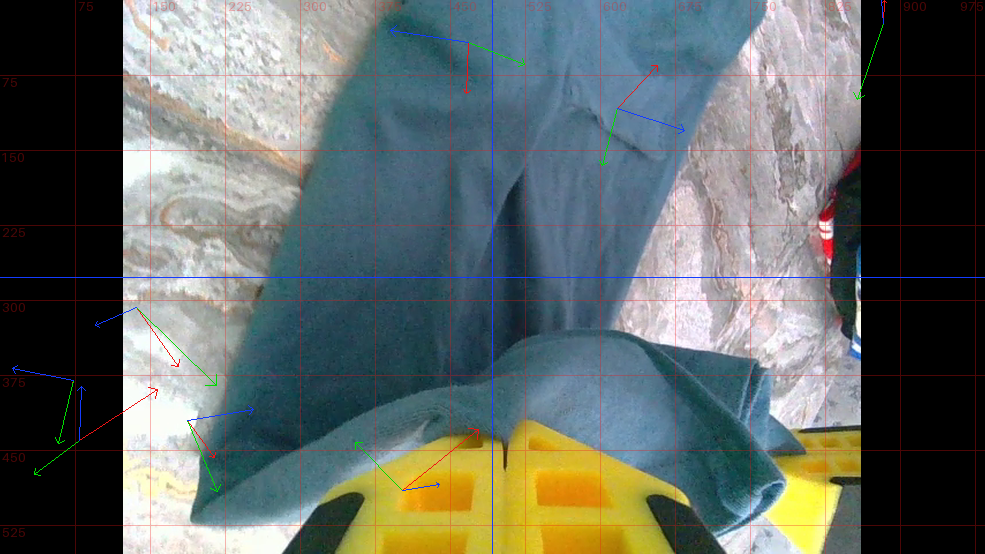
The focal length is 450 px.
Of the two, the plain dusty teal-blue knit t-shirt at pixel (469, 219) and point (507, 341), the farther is point (507, 341).
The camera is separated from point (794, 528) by 18.6cm.
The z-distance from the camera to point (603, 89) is 21.9cm.
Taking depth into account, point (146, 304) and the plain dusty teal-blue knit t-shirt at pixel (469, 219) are 11.8cm apart.
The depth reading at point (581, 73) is 20.8cm.
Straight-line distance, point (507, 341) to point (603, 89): 13.3cm.
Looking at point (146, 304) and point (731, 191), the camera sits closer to point (146, 304).
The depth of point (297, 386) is 17.9cm.
